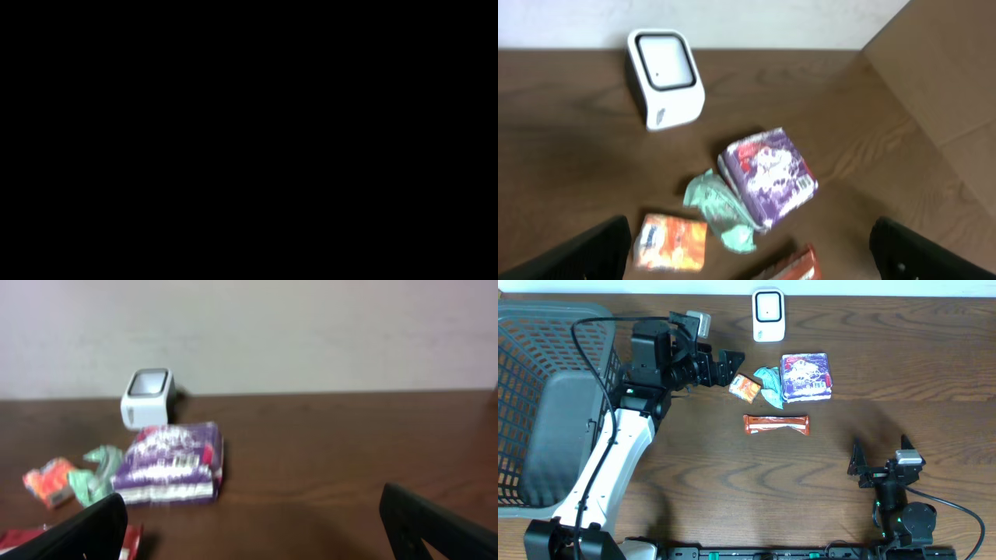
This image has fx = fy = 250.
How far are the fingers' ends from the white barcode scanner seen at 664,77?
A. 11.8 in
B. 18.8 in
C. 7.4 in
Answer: A
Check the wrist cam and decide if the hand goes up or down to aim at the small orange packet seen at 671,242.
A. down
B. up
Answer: A
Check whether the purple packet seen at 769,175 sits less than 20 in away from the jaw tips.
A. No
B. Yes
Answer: B
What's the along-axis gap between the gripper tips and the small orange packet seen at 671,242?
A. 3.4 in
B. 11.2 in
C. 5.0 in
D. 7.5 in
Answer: C
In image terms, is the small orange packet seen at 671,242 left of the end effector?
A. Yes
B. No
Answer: A
